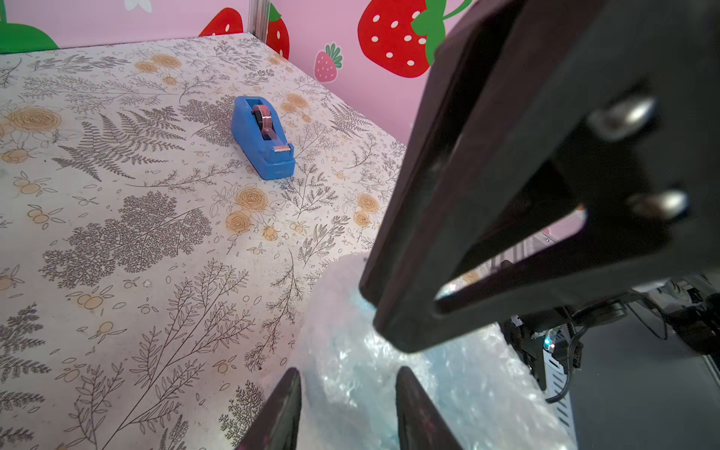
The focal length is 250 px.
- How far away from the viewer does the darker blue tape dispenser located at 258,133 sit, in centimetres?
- 32.9 cm
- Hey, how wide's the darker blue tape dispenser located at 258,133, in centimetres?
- 6.3 cm
